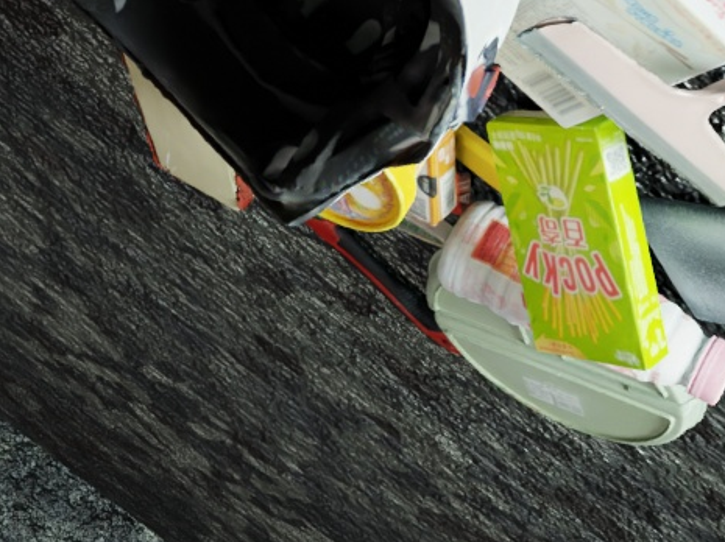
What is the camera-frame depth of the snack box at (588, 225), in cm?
85.5
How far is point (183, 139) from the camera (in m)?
0.985
